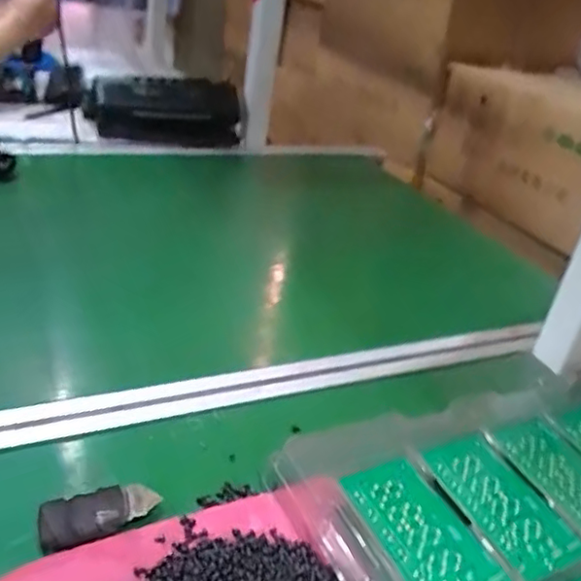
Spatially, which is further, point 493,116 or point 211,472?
point 493,116

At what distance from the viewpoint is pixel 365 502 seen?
0.39m

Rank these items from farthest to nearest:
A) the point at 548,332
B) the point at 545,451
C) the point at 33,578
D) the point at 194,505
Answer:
the point at 548,332 > the point at 545,451 > the point at 194,505 > the point at 33,578

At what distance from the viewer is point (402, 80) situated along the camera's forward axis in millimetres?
1590

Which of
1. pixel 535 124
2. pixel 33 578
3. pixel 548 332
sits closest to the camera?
pixel 33 578

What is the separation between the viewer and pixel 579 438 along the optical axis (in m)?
0.48

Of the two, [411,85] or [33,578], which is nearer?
[33,578]

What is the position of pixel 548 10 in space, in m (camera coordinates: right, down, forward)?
(0.604, -0.656, 1.446)

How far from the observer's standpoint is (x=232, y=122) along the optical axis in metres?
1.13

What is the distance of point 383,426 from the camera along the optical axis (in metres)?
0.47

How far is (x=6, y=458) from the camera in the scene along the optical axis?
16.93 inches

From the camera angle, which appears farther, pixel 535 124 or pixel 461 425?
pixel 535 124

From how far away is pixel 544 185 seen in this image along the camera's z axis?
3.954 feet

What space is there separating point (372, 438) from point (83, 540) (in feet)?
0.70

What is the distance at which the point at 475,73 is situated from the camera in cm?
126.8

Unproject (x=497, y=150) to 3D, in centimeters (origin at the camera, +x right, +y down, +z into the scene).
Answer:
(42.2, -28.6, 125.7)

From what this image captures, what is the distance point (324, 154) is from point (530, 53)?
72.2cm

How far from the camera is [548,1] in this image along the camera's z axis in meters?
1.43

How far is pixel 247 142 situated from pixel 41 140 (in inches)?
13.51

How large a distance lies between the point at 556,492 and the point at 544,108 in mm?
950

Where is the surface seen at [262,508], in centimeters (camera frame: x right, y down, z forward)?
(-1.8, 14.5, 41.0)

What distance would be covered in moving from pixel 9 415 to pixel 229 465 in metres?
0.17

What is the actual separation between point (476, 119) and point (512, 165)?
0.449 feet
